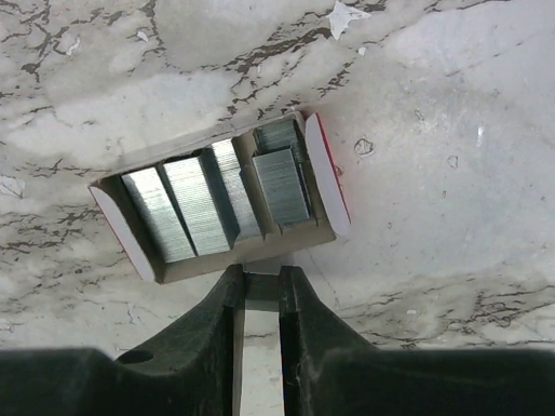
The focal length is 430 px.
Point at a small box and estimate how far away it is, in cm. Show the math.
Location: (328, 222)
Edges: (112, 228), (334, 166)
Size in pixels = √((334 - 112)² + (228 - 166)²) = 230 px
Real size ≈ 7.3 cm
Depth = focal length × real size / size in pixels = 430 × 7.3 / 230 = 13.6 cm
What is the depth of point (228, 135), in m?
0.132
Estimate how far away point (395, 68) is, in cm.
12.0
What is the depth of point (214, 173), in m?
0.134
